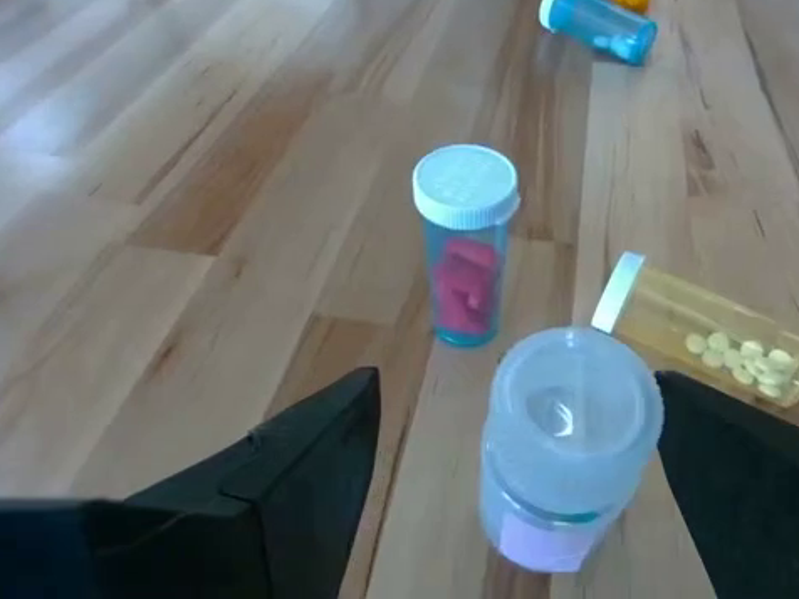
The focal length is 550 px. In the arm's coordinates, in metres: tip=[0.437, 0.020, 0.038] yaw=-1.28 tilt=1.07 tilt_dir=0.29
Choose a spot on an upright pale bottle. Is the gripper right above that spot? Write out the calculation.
Upright pale bottle: at (561, 447)
Going straight down, the gripper lands at: (527, 396)
Gap right in the image ~ 0.004 m
Gap up in the image ~ -0.015 m
Image right, in the arm's axes = (cos(yaw), sin(yaw)) = (cos(-1.28), sin(-1.28)) = (0.287, -0.958)
Image up, in the arm's axes = (-sin(yaw), cos(yaw)) = (0.958, 0.287)
Move = gap right * image right + gap up * image up = 0.004 * (0.287, -0.958) + (-0.015) * (0.958, 0.287) = (-0.013, -0.008) m
Target = tip + move = (0.437, 0.020) + (-0.013, -0.008) = (0.424, 0.012) m
Distance to move = sqrt((-0.013)**2 + (-0.008)**2) = 0.015 m
Lined up (within 0.02 m)? 0.015 < 0.02, so yes
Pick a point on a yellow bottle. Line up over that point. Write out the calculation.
Yellow bottle: at (712, 331)
Going straight down, the gripper lands at: (527, 396)
Gap right in the image ~ 0.063 m
Gap up in the image ~ 0.047 m
Image right, in the arm's axes = (cos(yaw), sin(yaw)) = (cos(-1.28), sin(-1.28)) = (0.287, -0.958)
Image up, in the arm's axes = (-sin(yaw), cos(yaw)) = (0.958, 0.287)
Move = gap right * image right + gap up * image up = 0.063 * (0.287, -0.958) + 0.047 * (0.958, 0.287) = (0.063, -0.047) m
Target = tip + move = (0.437, 0.020) + (0.063, -0.047) = (0.500, -0.027) m
Distance to move = sqrt(0.063**2 + (-0.047)**2) = 0.079 m
Lined up before moving (within 0.02 m)? 0.079 >= 0.02, so no
